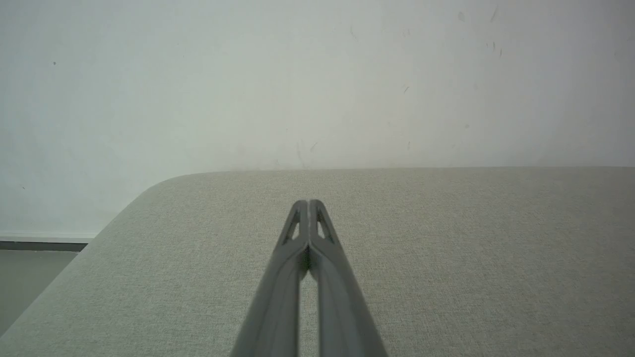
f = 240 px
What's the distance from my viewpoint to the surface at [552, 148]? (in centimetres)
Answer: 57.6
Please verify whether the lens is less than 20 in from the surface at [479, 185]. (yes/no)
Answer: Yes
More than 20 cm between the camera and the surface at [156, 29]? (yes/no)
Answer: Yes
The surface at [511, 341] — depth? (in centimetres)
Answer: 18.5
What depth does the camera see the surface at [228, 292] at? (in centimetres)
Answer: 24.1
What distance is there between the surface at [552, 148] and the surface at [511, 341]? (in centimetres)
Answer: 61.7
